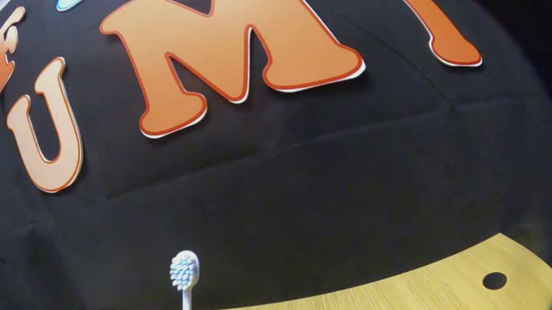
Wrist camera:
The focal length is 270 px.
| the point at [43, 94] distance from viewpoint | 15.3 inches |
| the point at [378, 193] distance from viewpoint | 14.8 inches |
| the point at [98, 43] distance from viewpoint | 14.5 inches |
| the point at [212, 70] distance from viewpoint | 14.3 inches |
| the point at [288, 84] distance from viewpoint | 14.2 inches |
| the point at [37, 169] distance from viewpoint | 16.0 inches |
